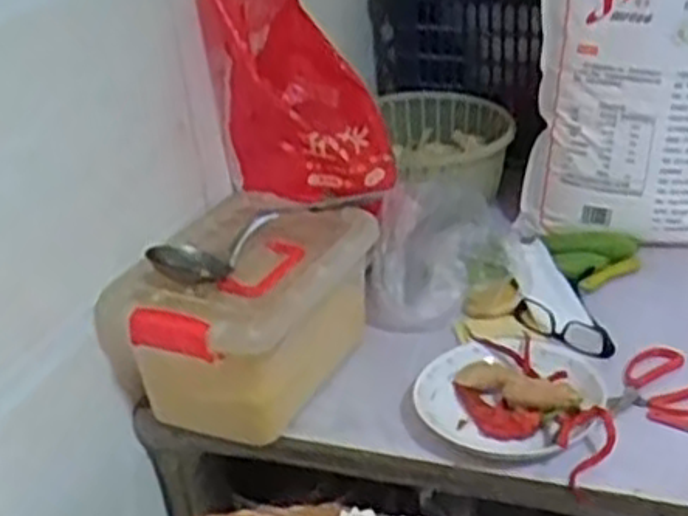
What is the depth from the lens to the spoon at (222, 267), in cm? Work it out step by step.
Opposite edges: (156, 270), (386, 195)
True span parallel to the image plane ≈ 26.7 cm
Apparent span = √((386 - 156)² + (270 - 195)²) = 242 px
Focal length ≈ 970 px
Depth = focal length × true span / apparent span = 970 × 26.7 / 242 = 107.0 cm
